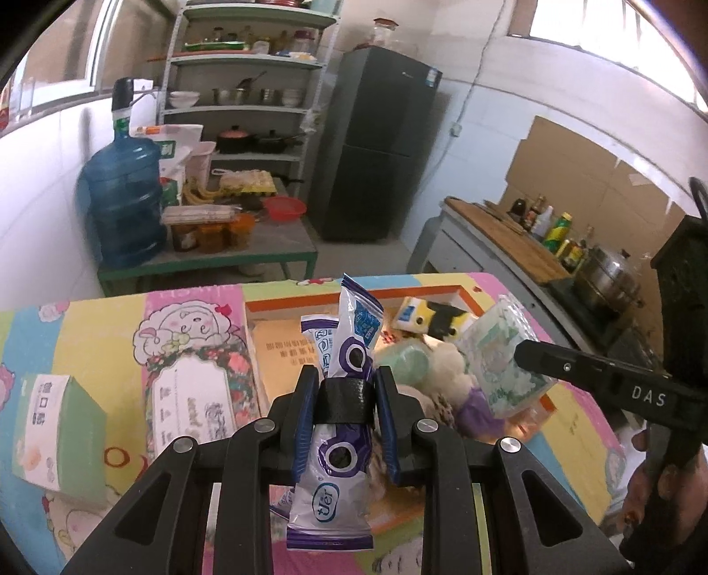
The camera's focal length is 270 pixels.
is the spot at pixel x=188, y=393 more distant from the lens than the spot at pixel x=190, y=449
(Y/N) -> Y
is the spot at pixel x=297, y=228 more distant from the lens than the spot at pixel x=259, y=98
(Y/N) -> N
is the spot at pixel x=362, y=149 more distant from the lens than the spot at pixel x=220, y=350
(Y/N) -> Y
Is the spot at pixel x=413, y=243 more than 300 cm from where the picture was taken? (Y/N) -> N
